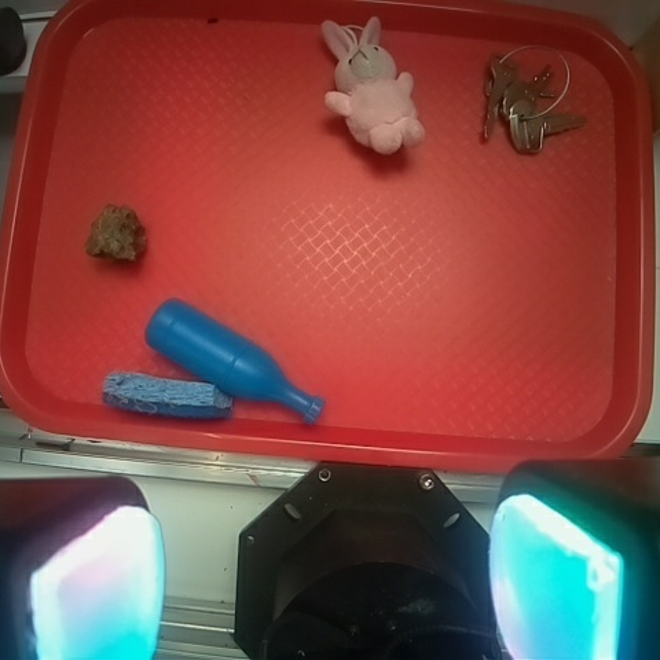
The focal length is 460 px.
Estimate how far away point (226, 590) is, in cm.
28.1
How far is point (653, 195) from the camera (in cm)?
28.1
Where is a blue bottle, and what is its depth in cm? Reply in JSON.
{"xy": [228, 358], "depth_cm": 26.7}
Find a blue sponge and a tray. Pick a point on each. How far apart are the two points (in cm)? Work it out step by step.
Blue sponge: at (167, 398), depth ≈ 26.9 cm
Tray: at (637, 275), depth ≈ 28.0 cm
Offset across the image ≈ 30.5 cm
Depth offset = 28.0 − 26.9 = 1.1 cm
Total distance = √(offset across the image² + depth offset²) = √(30.5² + 1.1²) = 30.5 cm
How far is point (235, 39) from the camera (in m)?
0.305
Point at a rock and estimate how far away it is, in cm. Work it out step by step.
Location: (116, 233)
Edge pixels: (88, 233), (146, 233)
Apparent span = 146 − 88 = 58 px
True span ≈ 3.5 cm
Distance = focal length × true span ÷ apparent span = 460 × 3.5 ÷ 58 = 27.8 cm
